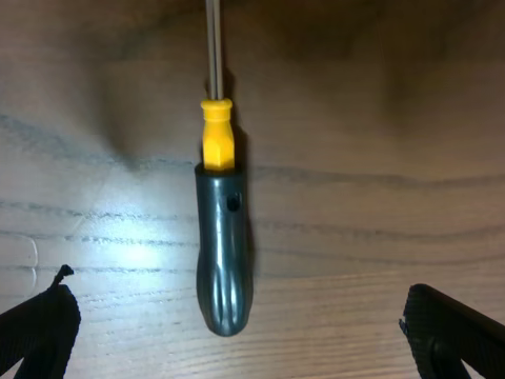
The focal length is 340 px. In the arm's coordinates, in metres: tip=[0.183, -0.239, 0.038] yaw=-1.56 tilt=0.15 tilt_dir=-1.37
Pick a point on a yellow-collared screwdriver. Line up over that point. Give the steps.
Yellow-collared screwdriver: pixel (223, 268)
Going straight down, the gripper lands at: (224, 245)
Error right in the picture ~ -0.001 m
Error up in the picture ~ -0.010 m
Picture right, in the arm's axes = (cos(yaw), sin(yaw)) = (cos(-1.56), sin(-1.56)) = (0.011, -1.000)
Picture up, in the arm's axes = (-sin(yaw), cos(yaw)) = (1.000, 0.011)
Move = error right * picture right + error up * picture up = -0.001 * (0.011, -1.000) + (-0.010) * (1.000, 0.011) = (-0.010, 0.001) m
Goal = tip + move = (0.183, -0.239) + (-0.010, 0.001) = (0.173, -0.238) m
Length of the move = sqrt((-0.010)**2 + 0.001**2) = 0.010 m
Lined up before moving (within 0.02 m)? 0.010 < 0.02, so yes
